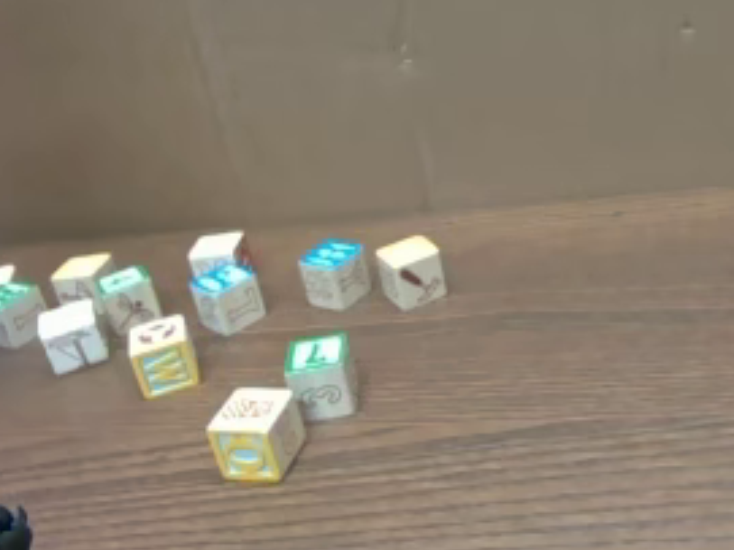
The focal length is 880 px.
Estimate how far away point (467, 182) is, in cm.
64.7
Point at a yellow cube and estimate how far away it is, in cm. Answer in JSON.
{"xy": [161, 348], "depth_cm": 47.0}
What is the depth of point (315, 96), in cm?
63.4
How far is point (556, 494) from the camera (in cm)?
36.7
